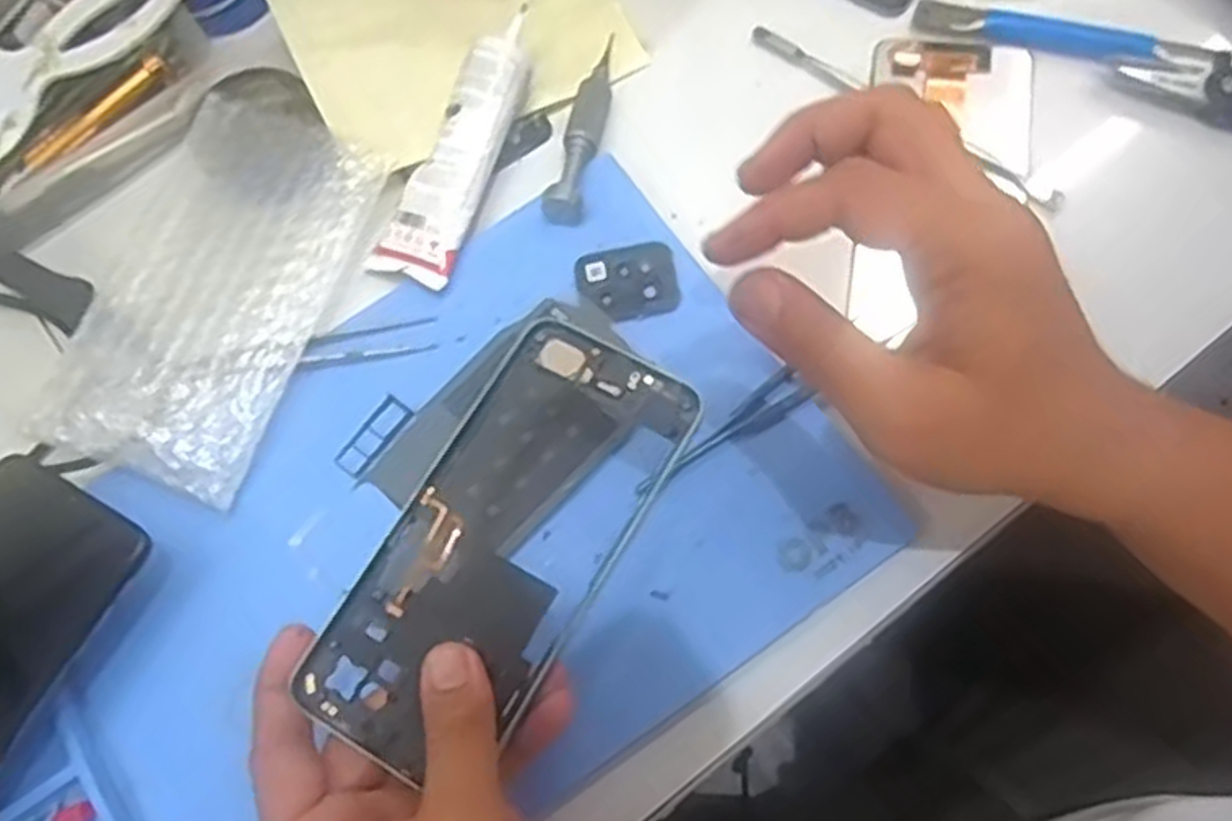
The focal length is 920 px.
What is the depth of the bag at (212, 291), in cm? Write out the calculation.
Edges: (299, 83), (104, 463)
Real span parallel to the image plane ≈ 18.6 cm
Span in the image = √((299 - 104)² + (463 - 83)²) = 427 px
Depth = focal length × real span / span in the image = 920 × 18.6 / 427 = 40.1 cm
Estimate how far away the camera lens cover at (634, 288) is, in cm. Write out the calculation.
Edges: (577, 294), (678, 274)
Real span parallel to the image plane ≈ 4.4 cm
Span in the image = √((678 - 577)² + (294 - 274)²) = 103 px
Depth = focal length × real span / span in the image = 920 × 4.4 / 103 = 39.3 cm
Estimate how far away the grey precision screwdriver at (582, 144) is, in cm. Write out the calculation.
Edges: (611, 40), (557, 225)
Real span parallel to the image plane ≈ 8.8 cm
Span in the image = √((611 - 557)² + (225 - 40)²) = 193 px
Depth = focal length × real span / span in the image = 920 × 8.8 / 193 = 41.9 cm
